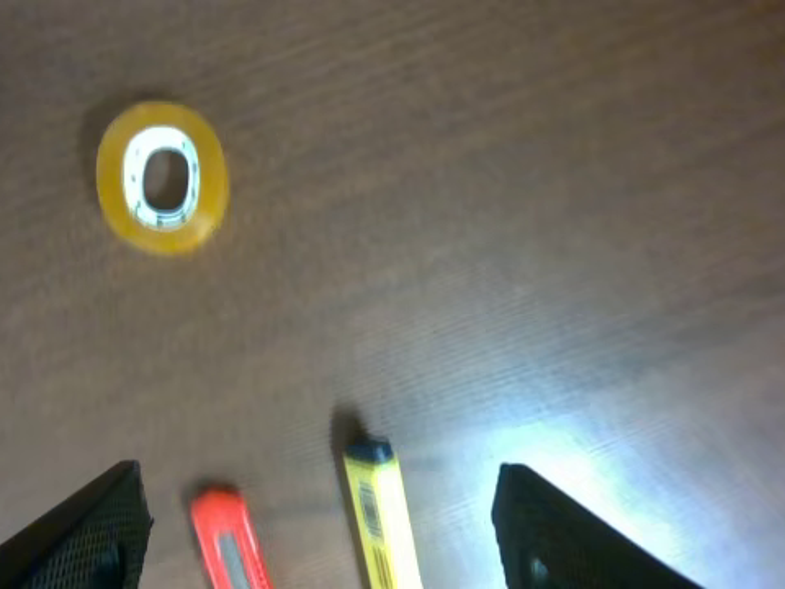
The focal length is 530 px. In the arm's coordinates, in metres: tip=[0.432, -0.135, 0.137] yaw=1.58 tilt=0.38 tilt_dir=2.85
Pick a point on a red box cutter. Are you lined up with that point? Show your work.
Red box cutter: at (233, 555)
Spot straight below the gripper: (288, 349)
Error right in the picture: about -0.025 m
Error up in the picture: about -0.091 m
Picture right, in the arm's axes = (cos(yaw), sin(yaw)) = (cos(1.58), sin(1.58)) = (-0.009, 1.000)
Picture up, in the arm's axes = (-sin(yaw), cos(yaw)) = (-1.000, -0.009)
Move = error right * picture right + error up * picture up = -0.025 * (-0.009, 1.000) + (-0.091) * (-1.000, -0.009) = (0.091, -0.024) m
Goal = tip + move = (0.432, -0.135) + (0.091, -0.024) = (0.523, -0.159) m
Distance to move = sqrt(0.091^2 + (-0.024)^2) = 0.094 m
Lined up (within 0.02 m)? 0.094 >= 0.02, so no
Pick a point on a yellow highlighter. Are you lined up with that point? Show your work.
Yellow highlighter: at (370, 460)
Spot straight below the gripper: (288, 349)
Error right in the picture: about 0.035 m
Error up in the picture: about -0.045 m
Picture right, in the arm's axes = (cos(yaw), sin(yaw)) = (cos(1.58), sin(1.58)) = (-0.009, 1.000)
Picture up, in the arm's axes = (-sin(yaw), cos(yaw)) = (-1.000, -0.009)
Move = error right * picture right + error up * picture up = 0.035 * (-0.009, 1.000) + (-0.045) * (-1.000, -0.009) = (0.045, 0.035) m
Goal = tip + move = (0.432, -0.135) + (0.045, 0.035) = (0.477, -0.100) m
Distance to move = sqrt(0.045^2 + 0.035^2) = 0.057 m
Lined up (within 0.02 m)? 0.057 >= 0.02, so no
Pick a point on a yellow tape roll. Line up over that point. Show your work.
Yellow tape roll: at (156, 128)
Spot straight below the gripper: (288, 349)
Error right in the picture: about -0.052 m
Error up in the picture: about 0.091 m
Picture right, in the arm's axes = (cos(yaw), sin(yaw)) = (cos(1.58), sin(1.58)) = (-0.009, 1.000)
Picture up, in the arm's axes = (-sin(yaw), cos(yaw)) = (-1.000, -0.009)
Move = error right * picture right + error up * picture up = -0.052 * (-0.009, 1.000) + 0.091 * (-1.000, -0.009) = (-0.091, -0.053) m
Goal = tip + move = (0.432, -0.135) + (-0.091, -0.053) = (0.341, -0.188) m
Distance to move = sqrt((-0.091)^2 + (-0.053)^2) = 0.105 m
Already lined up (within 0.02 m)? 0.105 >= 0.02, so no
